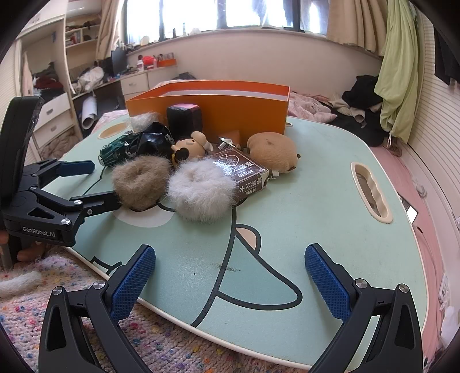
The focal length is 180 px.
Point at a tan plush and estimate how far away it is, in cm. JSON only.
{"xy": [271, 152], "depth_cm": 15.9}
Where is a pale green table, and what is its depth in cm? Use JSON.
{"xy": [302, 200], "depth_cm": 14.9}
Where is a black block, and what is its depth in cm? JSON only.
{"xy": [184, 117], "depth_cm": 16.9}
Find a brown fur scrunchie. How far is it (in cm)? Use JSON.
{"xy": [141, 180], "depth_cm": 13.3}
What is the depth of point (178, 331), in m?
0.080
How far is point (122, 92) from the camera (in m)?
1.245
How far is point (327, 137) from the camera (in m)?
0.252
